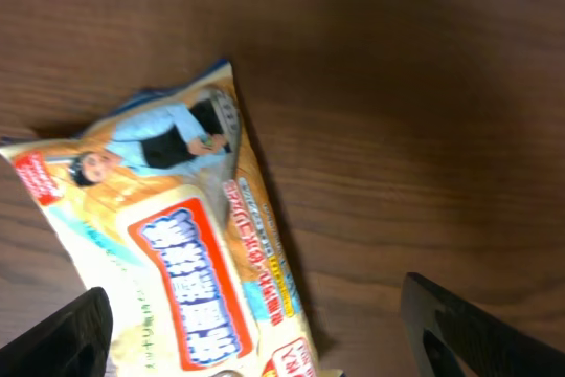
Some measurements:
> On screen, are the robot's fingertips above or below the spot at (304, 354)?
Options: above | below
above
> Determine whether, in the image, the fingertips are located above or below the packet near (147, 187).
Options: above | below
below
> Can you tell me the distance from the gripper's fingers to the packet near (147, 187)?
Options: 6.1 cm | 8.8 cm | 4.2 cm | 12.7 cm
8.8 cm
